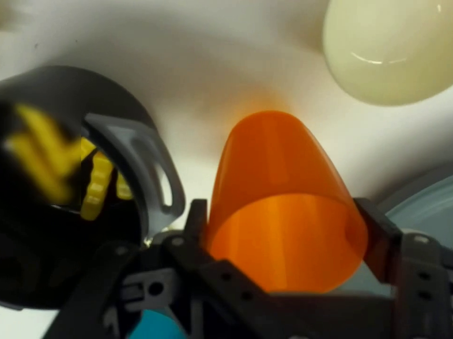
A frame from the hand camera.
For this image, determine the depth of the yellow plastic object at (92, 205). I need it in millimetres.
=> 225 millimetres
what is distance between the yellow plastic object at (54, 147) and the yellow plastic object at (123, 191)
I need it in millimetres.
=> 50 millimetres
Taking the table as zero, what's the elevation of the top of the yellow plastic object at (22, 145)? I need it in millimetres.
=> 20 millimetres
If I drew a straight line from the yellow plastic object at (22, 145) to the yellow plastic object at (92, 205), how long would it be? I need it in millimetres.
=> 56 millimetres
